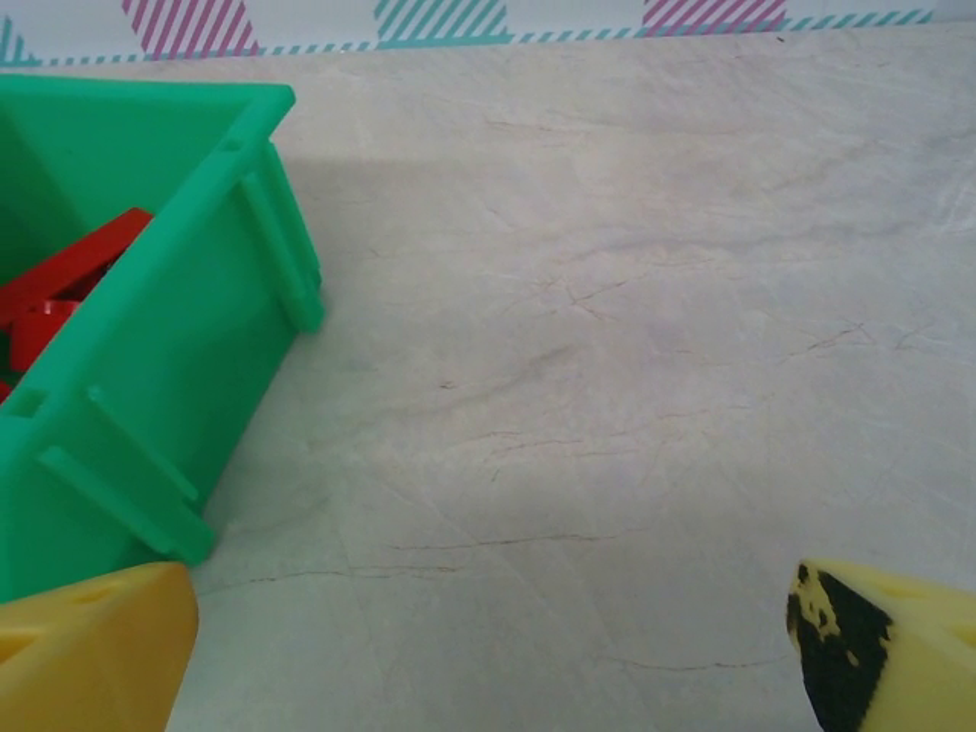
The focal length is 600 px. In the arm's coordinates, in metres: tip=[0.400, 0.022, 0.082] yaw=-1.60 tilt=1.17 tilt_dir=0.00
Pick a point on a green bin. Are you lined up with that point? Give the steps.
Green bin: pixel (153, 321)
Where the gripper would land, going straight down: (508, 696)
Error right in the image ≈ -0.081 m
Error up in the image ≈ 0.068 m
Image right, in the arm's axes = (cos(yaw), sin(yaw)) = (cos(-1.60), sin(-1.60)) = (-0.029, -1.000)
Image up, in the arm's axes = (-sin(yaw), cos(yaw)) = (1.000, -0.029)
Move = error right * image right + error up * image up = -0.081 * (-0.029, -1.000) + 0.068 * (1.000, -0.029) = (0.070, 0.079) m
New position = tip + move = (0.400, 0.022) + (0.070, 0.079) = (0.470, 0.101) m
Distance to move = sqrt(0.070^2 + 0.079^2) = 0.106 m
Lined up (within 0.02 m)? 0.106 >= 0.02, so no
